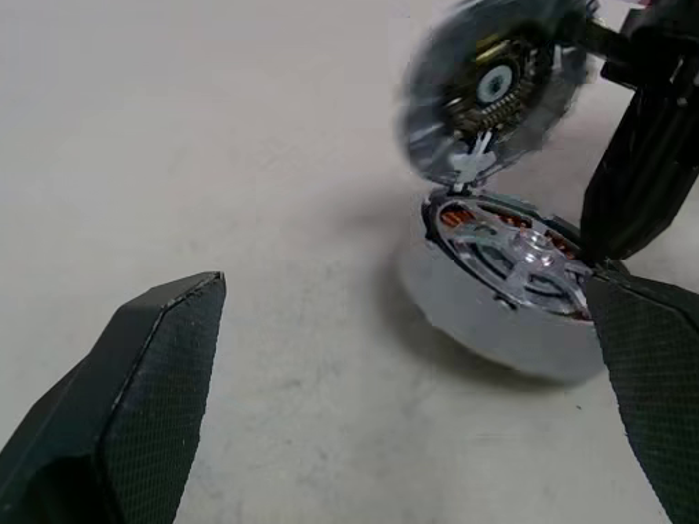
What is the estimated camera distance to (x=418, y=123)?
185 mm

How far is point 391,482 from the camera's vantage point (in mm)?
161

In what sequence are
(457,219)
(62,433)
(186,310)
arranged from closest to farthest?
1. (62,433)
2. (186,310)
3. (457,219)

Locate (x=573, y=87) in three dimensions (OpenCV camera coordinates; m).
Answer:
(0.082, -0.064, 0.196)

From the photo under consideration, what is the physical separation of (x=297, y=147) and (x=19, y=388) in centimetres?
17.8

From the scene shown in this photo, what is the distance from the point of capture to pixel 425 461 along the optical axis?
0.167 metres

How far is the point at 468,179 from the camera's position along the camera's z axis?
0.211 meters

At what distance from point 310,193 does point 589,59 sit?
13.5cm

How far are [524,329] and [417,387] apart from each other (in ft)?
0.133

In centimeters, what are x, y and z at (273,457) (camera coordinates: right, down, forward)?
(-2.3, 5.9, 16.5)

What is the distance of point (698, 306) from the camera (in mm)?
77

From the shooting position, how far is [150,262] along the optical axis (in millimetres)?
225

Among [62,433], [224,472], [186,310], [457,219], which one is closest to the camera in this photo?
[62,433]

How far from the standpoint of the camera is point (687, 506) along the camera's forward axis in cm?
7.4

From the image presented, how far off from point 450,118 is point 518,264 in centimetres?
5.7

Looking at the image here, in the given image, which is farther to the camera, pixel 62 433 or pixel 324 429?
pixel 324 429

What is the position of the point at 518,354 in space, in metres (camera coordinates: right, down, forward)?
(0.056, 0.030, 0.180)

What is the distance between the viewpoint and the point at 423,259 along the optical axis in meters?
0.198

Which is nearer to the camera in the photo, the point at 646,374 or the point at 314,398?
the point at 646,374

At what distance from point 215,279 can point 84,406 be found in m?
0.040

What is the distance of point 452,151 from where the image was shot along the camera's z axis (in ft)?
0.650

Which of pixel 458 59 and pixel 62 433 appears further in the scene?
pixel 458 59

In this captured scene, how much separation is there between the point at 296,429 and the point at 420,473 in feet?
0.131
